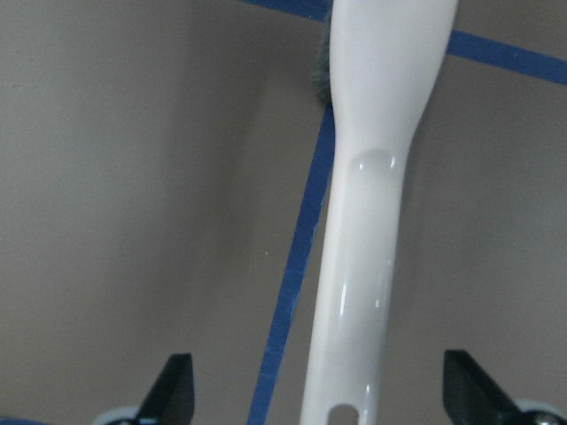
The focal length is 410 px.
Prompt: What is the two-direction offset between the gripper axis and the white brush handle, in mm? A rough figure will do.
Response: 20mm right, 114mm up

